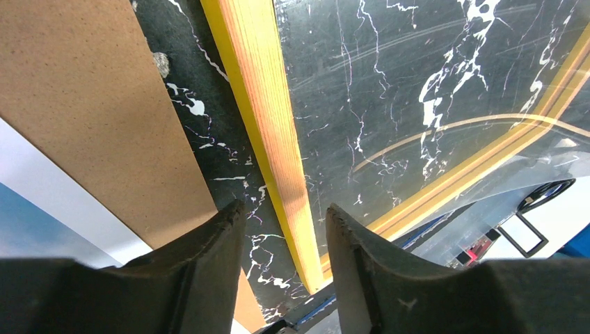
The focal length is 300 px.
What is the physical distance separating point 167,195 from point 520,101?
336 millimetres

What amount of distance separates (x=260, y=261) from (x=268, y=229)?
36mm

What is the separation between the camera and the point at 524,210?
814 millimetres

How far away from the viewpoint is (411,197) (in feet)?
0.988

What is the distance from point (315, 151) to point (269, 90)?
6.3 centimetres

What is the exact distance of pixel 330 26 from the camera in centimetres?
12.2

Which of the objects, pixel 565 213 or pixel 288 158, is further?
pixel 565 213

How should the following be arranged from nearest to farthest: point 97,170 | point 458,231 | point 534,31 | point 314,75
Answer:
point 97,170, point 314,75, point 534,31, point 458,231

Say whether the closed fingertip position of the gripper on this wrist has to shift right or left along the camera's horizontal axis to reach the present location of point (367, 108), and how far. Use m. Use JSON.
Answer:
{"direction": "right", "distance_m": 0.046}

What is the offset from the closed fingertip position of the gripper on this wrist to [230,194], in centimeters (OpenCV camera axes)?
(-2.8, -0.5, 0.8)

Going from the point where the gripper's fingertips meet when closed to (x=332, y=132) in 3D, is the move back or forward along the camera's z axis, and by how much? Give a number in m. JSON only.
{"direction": "forward", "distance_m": 0.019}

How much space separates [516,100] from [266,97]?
28.7 centimetres

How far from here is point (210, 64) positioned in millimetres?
107

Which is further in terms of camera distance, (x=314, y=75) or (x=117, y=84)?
(x=314, y=75)

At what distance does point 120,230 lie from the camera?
0.416 ft

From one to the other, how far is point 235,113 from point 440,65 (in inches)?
5.28

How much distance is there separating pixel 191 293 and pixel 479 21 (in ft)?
0.673

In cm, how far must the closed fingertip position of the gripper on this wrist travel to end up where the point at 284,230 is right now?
5.5

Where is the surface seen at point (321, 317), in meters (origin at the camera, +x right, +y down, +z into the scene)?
(0.045, 0.211, 0.427)

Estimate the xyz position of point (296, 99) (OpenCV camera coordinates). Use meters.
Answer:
(0.003, -0.032, 0.138)

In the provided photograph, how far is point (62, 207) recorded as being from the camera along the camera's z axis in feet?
0.349

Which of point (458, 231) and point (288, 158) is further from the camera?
point (458, 231)

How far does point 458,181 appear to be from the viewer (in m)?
0.313

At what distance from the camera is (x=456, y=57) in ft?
0.609

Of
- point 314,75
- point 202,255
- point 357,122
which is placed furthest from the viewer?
point 357,122

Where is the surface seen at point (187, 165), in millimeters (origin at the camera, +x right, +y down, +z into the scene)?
(-42, -2, 125)

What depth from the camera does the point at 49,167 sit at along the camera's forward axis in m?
0.095
